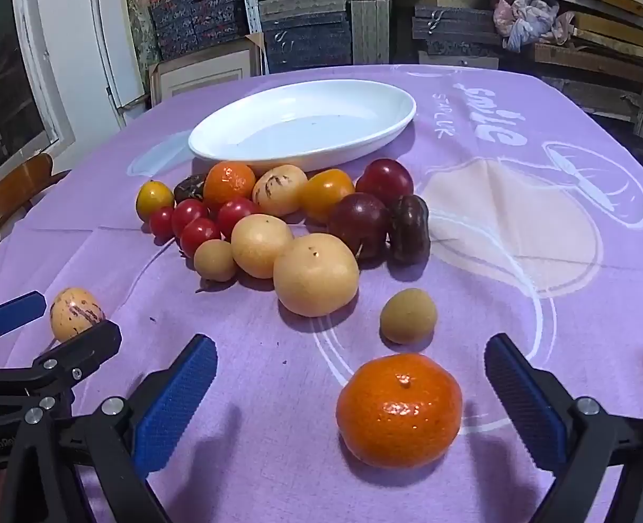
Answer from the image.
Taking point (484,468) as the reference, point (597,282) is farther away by 5 centimeters.
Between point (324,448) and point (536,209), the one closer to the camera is point (324,448).
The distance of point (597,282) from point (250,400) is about 22 centimeters.
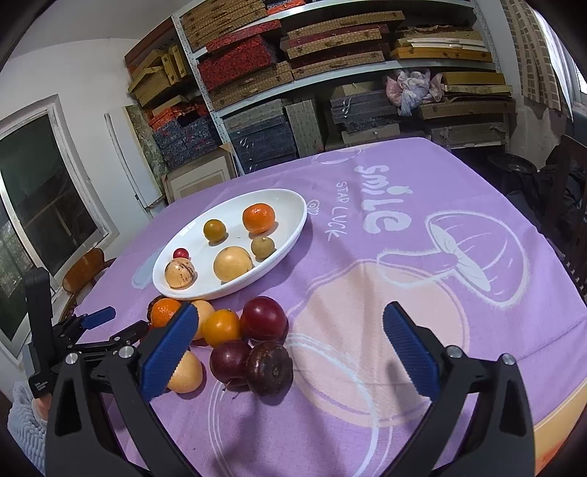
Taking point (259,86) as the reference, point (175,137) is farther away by 35 centimeters.
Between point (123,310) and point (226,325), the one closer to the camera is point (226,325).
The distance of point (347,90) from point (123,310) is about 137 centimeters.
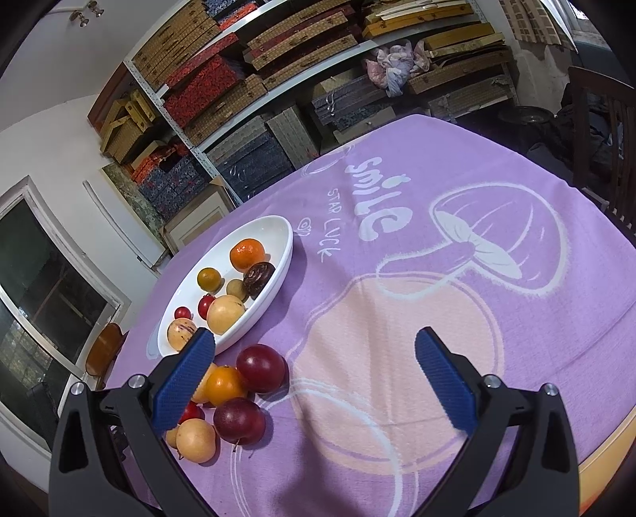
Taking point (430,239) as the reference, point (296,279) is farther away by 7 centimeters.
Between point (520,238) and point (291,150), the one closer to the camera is point (520,238).
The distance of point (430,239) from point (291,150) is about 123 centimeters.
